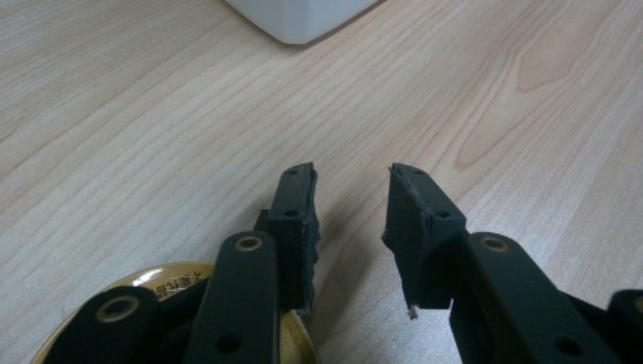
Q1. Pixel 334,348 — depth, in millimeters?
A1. 102 mm

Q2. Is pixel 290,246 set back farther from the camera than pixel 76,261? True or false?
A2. False

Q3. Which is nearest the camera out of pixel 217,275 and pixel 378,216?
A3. Pixel 217,275

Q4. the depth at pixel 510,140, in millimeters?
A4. 143 mm

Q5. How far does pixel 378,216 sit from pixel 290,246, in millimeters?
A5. 55 mm

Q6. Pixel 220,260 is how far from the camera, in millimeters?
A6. 67 mm

